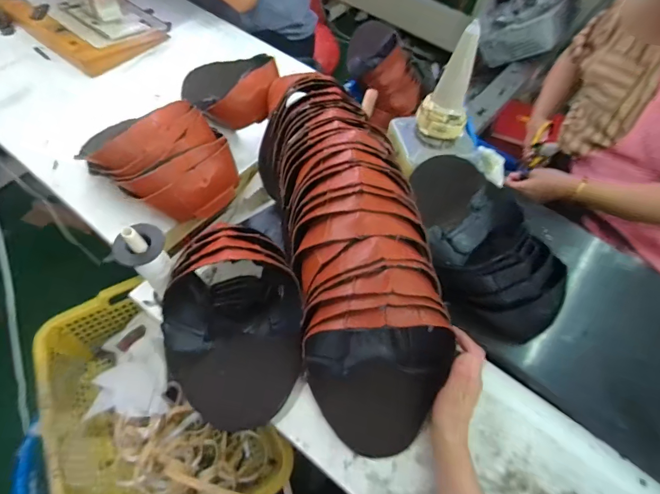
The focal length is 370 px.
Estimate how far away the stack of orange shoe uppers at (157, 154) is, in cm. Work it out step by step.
Edge pixels: (110, 126), (233, 199)
True span ~ 21.9 cm
Apparent span = sqrt((233 - 110)**2 + (199 - 126)**2) = 143 px
Depth = focal length * true span / apparent span = 370 * 21.9 / 143 = 56.7 cm
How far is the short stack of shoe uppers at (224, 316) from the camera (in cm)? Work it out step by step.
Edge pixels: (232, 224), (232, 431)
True span ~ 27.7 cm
Apparent span = 431 - 224 = 207 px
Depth = focal length * true span / apparent span = 370 * 27.7 / 207 = 49.5 cm
